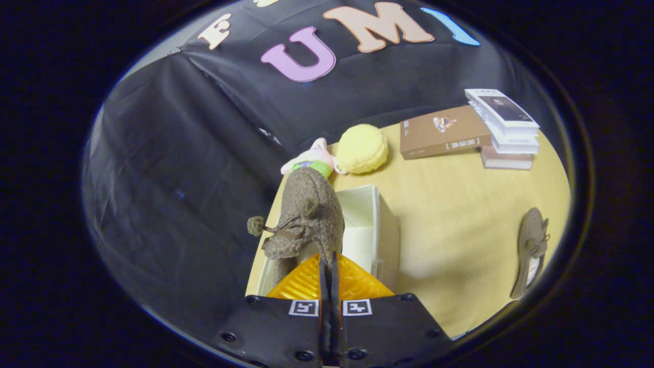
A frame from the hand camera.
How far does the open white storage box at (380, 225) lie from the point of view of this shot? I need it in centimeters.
The open white storage box at (380, 225) sits about 21.2 centimeters away.
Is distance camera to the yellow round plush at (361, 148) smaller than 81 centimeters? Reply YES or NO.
YES.
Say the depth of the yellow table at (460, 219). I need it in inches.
It's roughly 11.0 inches from the lens.
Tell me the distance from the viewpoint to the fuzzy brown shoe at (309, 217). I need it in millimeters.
Maybe 142 millimeters.
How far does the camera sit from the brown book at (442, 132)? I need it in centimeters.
35.6 centimeters.
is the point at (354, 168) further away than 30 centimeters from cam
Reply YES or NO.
YES.
